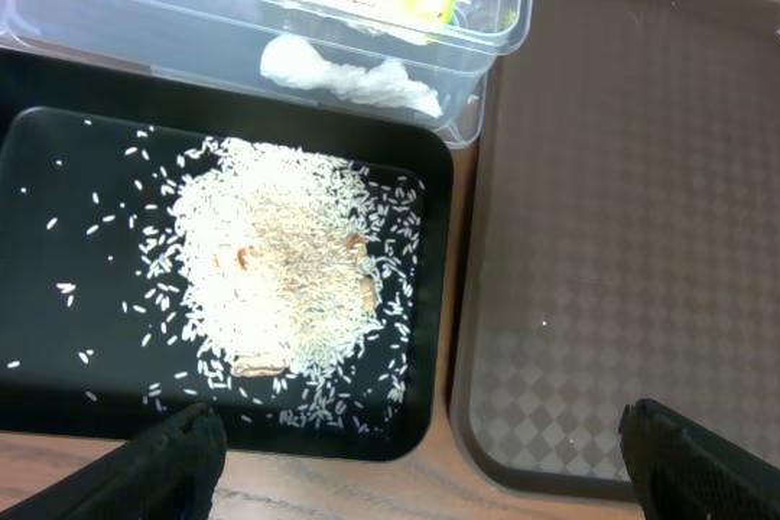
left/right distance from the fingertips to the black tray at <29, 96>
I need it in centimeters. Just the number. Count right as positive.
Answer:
-22.7
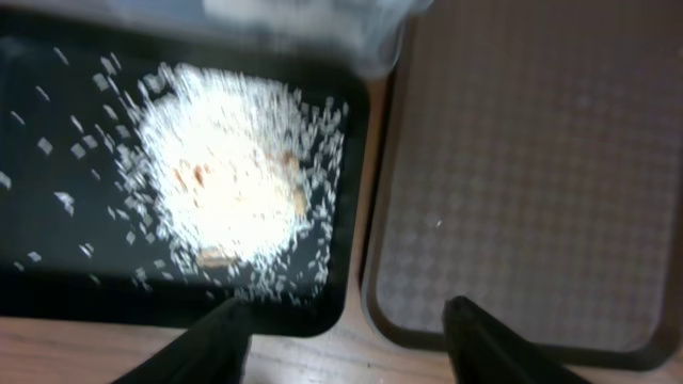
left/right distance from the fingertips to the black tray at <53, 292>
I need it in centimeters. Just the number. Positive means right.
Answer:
-20.0
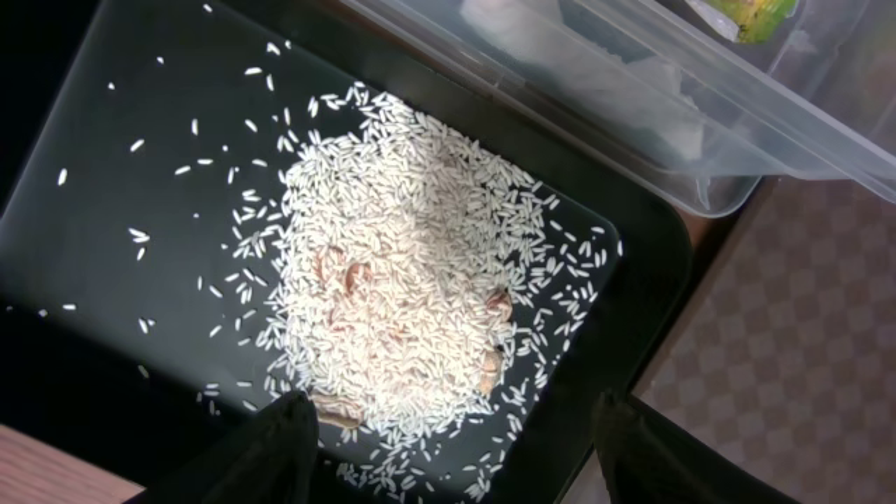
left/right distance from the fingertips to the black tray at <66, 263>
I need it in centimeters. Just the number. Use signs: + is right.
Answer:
-16.7
